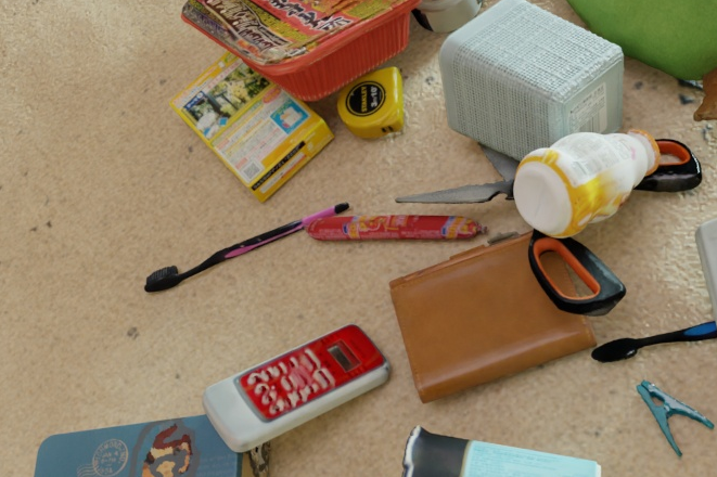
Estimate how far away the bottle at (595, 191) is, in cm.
68.8
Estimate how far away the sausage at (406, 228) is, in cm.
79.0
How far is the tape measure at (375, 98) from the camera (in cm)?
84.4
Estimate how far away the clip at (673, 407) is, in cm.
66.2
